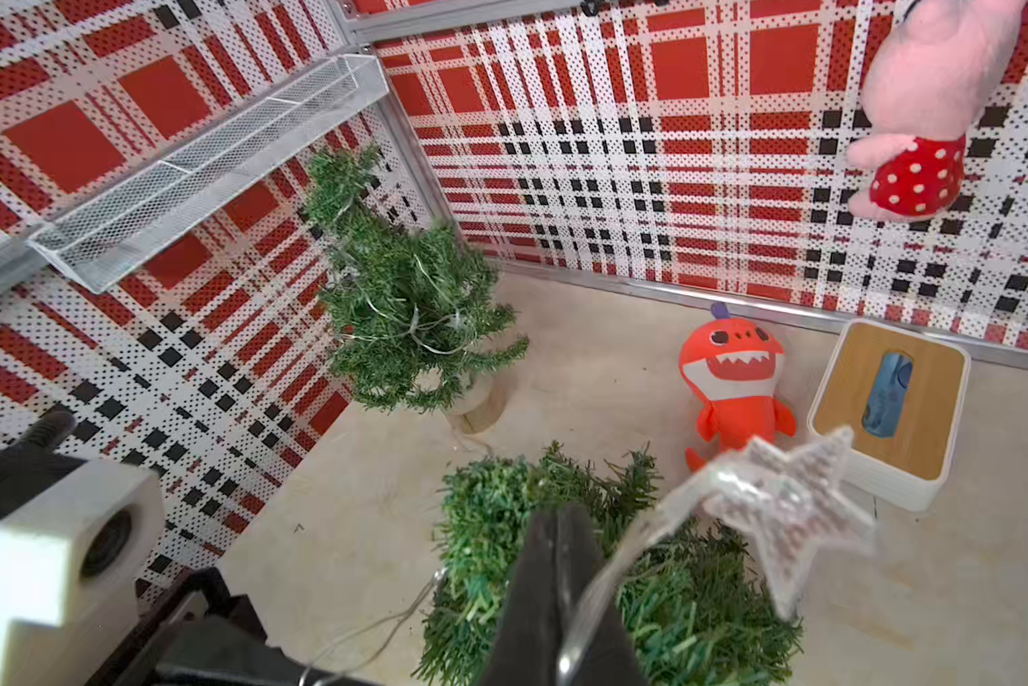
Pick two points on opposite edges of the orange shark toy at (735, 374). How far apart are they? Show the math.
Actual size ≈ 11.2 cm
Edge pixels: (689, 383), (781, 366)
Size in the image = sqrt((781 - 689)^2 + (383 - 366)^2) = 94 px
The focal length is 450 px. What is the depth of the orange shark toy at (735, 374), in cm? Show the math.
Depth = focal length * actual size / size in the image = 450 * 11.2 / 94 = 53.6 cm
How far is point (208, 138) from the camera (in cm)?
58.8
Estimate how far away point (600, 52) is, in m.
0.595
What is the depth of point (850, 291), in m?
0.670
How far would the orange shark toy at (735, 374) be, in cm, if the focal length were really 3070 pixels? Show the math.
Depth = focal length * actual size / size in the image = 3070 * 11.2 / 94 = 365.8 cm
